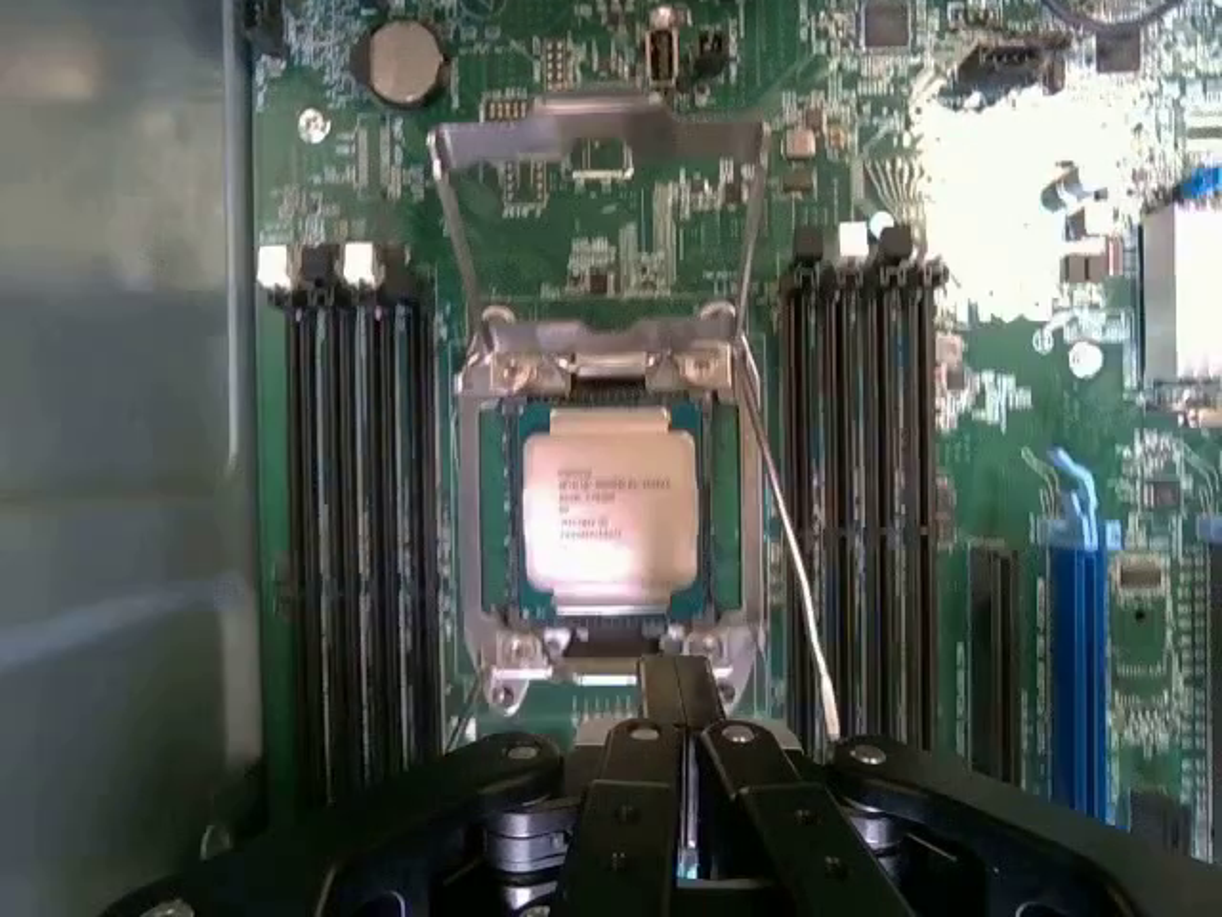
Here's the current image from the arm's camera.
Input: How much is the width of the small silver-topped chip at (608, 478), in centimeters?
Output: 4.2
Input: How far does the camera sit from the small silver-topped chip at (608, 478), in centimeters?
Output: 18.2
